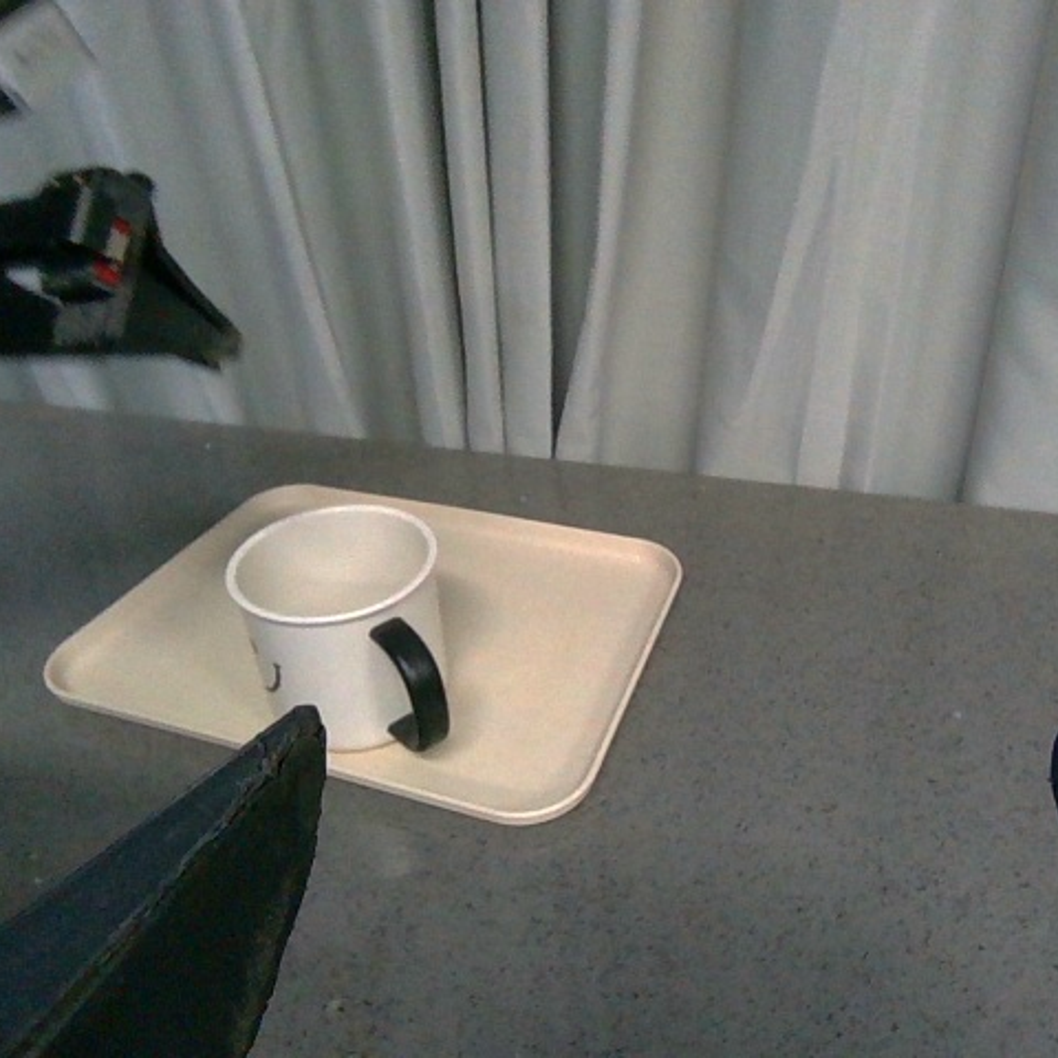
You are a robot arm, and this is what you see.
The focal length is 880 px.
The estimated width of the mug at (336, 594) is 0.083 meters.
